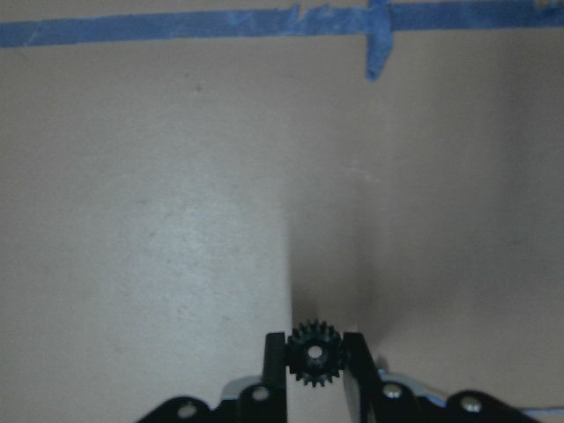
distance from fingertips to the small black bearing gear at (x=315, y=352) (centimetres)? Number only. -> 1.4
